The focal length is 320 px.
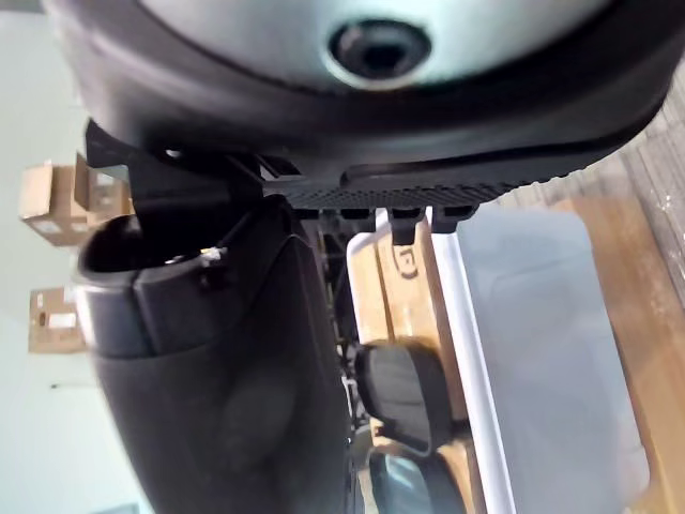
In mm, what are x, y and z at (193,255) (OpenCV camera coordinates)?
(-23, -1, 47)

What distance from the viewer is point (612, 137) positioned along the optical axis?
5.6 cm

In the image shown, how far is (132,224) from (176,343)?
0.031 metres

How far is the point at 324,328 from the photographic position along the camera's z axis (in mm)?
77

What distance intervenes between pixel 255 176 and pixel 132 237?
0.026 metres

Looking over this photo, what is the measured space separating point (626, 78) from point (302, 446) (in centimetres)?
8.4

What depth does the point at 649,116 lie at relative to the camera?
5.4 centimetres

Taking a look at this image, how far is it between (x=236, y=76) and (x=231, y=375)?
0.044m

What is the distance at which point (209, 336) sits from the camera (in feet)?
0.155

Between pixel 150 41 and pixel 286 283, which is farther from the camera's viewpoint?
pixel 286 283

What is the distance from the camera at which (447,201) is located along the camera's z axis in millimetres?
89

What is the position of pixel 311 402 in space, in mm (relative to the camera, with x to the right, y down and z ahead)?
(-8, 30, 69)

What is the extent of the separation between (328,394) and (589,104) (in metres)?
0.073

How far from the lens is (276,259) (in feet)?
0.204

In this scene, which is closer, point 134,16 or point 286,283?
point 134,16

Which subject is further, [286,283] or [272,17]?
[286,283]

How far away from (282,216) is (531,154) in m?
0.049

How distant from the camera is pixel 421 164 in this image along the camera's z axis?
0.061 m

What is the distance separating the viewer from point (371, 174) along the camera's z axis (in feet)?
0.216

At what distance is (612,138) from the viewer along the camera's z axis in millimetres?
56

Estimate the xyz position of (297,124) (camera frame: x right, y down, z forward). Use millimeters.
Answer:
(-8, -21, 49)
